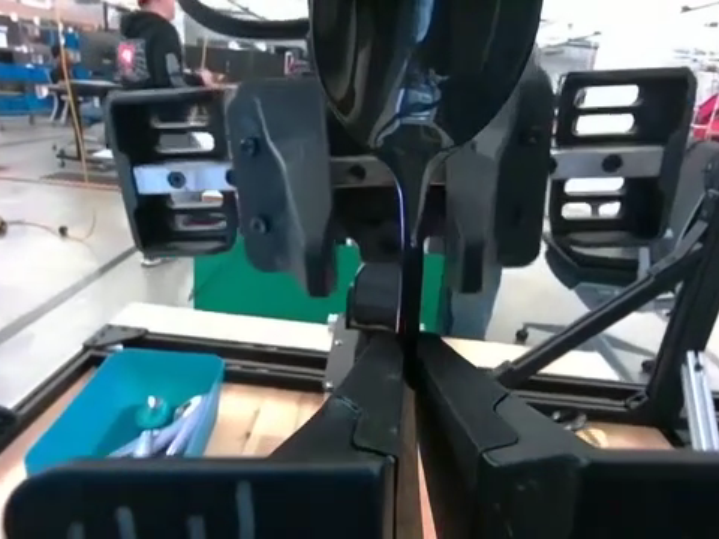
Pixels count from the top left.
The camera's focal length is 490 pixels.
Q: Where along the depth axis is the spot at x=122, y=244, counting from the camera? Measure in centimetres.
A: Approximately 359.1 centimetres
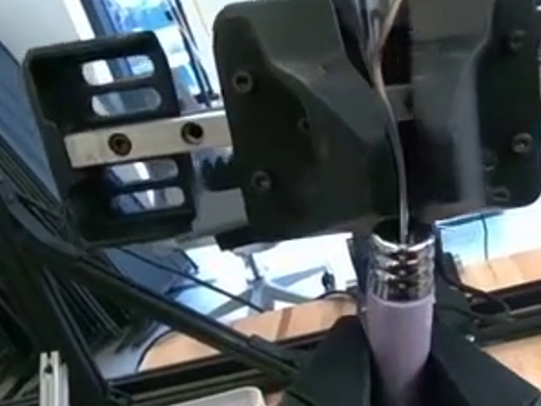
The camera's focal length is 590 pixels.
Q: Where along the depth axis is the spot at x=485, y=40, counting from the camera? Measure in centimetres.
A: Approximately 12.8 centimetres
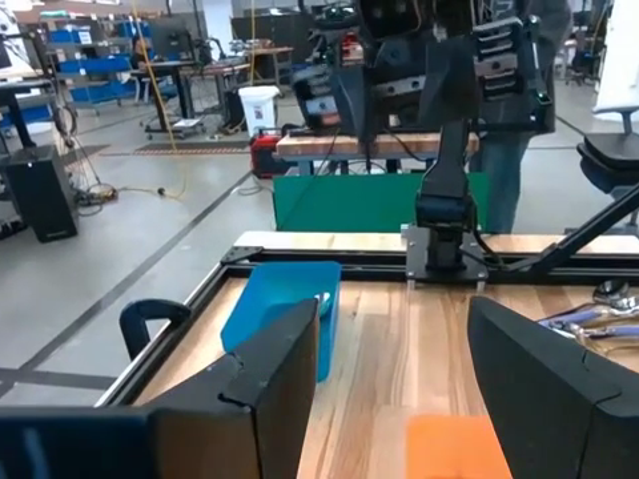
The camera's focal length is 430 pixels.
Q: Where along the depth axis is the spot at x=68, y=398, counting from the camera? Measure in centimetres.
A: Approximately 182.1 centimetres
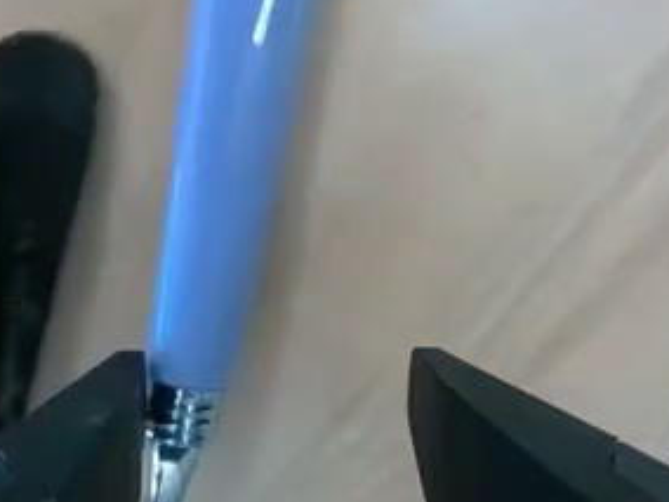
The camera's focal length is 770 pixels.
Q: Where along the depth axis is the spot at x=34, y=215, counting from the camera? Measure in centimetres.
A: Approximately 10.4 centimetres
